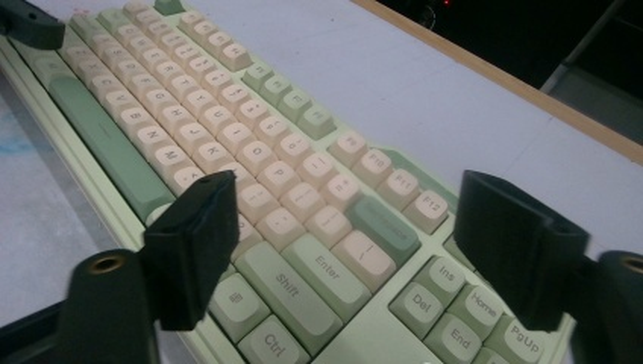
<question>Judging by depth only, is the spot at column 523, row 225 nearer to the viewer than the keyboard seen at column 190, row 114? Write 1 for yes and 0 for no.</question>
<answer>1</answer>
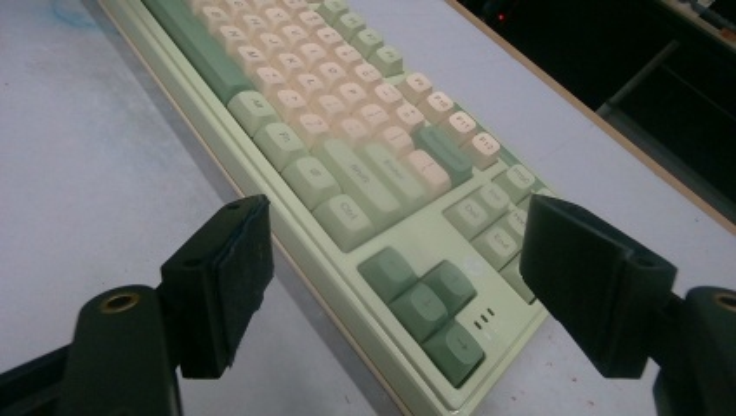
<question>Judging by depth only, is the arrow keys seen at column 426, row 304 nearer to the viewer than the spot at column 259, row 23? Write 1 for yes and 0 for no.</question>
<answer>1</answer>
